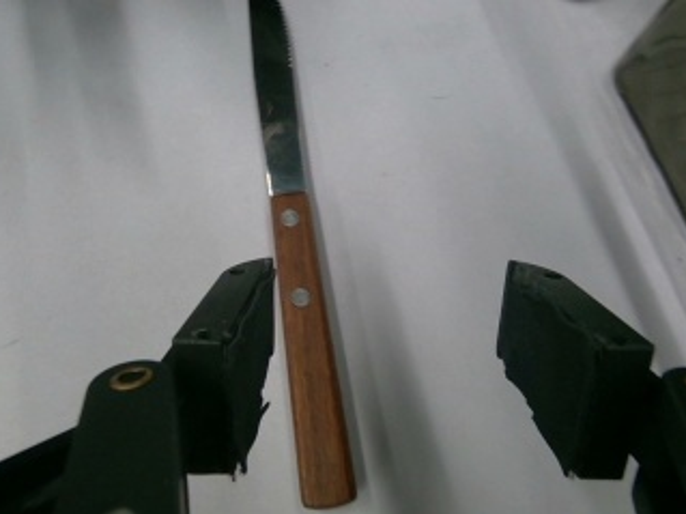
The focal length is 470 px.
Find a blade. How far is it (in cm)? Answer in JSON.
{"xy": [274, 76], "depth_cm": 17.3}
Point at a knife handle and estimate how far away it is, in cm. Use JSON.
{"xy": [321, 435], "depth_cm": 13.5}
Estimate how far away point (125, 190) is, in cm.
16.6
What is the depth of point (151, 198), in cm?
16.5
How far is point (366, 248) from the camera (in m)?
0.159
